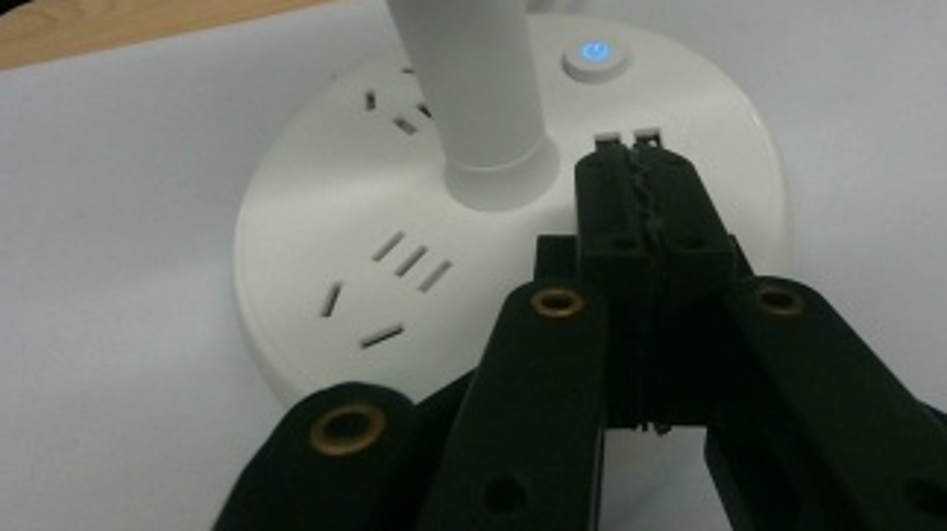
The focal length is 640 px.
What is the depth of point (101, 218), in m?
0.180
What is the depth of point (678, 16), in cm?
21.6
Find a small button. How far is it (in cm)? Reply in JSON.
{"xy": [596, 57], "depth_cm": 15.4}
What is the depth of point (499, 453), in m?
0.053
